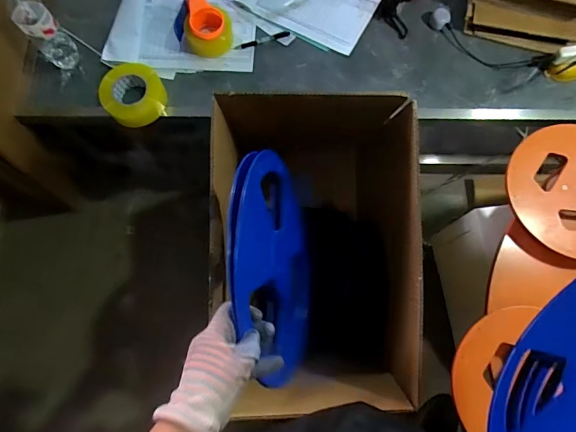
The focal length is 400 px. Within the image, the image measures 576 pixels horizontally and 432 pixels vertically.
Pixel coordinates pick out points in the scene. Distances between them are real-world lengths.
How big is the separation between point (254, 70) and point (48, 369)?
44.12 inches

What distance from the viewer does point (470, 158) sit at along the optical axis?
1.299m

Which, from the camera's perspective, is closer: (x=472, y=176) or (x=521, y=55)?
(x=521, y=55)

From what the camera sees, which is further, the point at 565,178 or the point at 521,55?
the point at 521,55

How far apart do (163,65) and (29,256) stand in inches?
32.02

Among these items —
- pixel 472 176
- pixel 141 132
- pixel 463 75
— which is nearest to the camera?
pixel 463 75

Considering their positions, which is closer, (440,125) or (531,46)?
(531,46)

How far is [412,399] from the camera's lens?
724mm

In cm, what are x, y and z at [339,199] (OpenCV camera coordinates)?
(15.0, -4.9, 115.7)

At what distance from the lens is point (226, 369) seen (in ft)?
1.266

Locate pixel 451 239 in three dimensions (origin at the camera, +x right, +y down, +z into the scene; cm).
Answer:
(42.9, 6.2, 104.7)

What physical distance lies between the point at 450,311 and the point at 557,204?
1.467ft

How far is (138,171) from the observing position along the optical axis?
1237 millimetres

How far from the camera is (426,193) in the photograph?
54.01 inches

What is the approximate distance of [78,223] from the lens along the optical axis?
132.3 centimetres

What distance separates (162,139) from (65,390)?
2.831 ft

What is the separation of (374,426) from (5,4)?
1076 millimetres

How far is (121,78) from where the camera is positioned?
0.914 m

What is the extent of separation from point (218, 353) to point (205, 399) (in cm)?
4.2

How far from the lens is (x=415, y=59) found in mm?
956

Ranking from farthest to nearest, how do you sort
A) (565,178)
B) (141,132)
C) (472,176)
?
1. (472,176)
2. (141,132)
3. (565,178)

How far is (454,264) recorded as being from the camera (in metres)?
1.055

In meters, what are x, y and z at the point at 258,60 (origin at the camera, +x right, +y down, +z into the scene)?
(-0.072, -0.375, 0.963)
